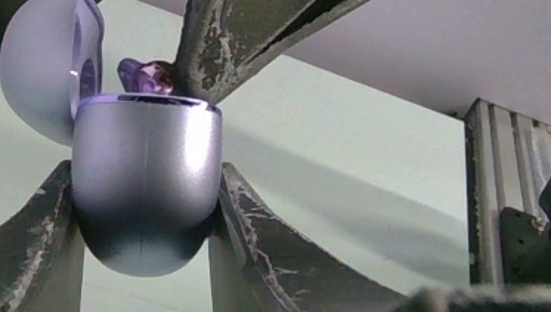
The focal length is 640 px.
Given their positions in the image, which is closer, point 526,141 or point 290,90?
point 290,90

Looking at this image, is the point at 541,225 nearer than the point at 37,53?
No

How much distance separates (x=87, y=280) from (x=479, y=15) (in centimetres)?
82.9

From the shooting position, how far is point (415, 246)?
2.189 ft

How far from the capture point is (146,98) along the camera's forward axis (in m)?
0.123

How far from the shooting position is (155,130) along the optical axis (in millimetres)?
121

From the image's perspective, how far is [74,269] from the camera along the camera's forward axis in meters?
0.083

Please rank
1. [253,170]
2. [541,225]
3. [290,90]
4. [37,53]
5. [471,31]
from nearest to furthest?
1. [37,53]
2. [253,170]
3. [541,225]
4. [290,90]
5. [471,31]

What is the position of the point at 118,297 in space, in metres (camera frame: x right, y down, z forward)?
(-0.018, 0.016, 0.073)

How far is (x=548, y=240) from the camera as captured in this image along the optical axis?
643 mm

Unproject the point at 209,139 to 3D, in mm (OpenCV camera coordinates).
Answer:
(-14, -3, 127)

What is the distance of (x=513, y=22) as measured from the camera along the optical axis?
83.9 centimetres

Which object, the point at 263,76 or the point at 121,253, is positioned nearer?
the point at 121,253

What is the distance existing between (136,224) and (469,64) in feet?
2.743

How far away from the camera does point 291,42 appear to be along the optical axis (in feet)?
0.514

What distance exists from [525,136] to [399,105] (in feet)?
0.535

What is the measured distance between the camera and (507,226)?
2.328 feet

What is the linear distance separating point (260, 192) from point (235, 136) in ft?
0.261

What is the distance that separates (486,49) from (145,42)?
437 millimetres

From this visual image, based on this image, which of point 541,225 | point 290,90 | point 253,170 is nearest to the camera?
point 253,170

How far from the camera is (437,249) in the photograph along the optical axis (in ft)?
2.208

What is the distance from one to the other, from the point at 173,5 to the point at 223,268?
0.840 meters

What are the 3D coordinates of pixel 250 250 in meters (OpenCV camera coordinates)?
(-0.004, 0.014, 0.095)
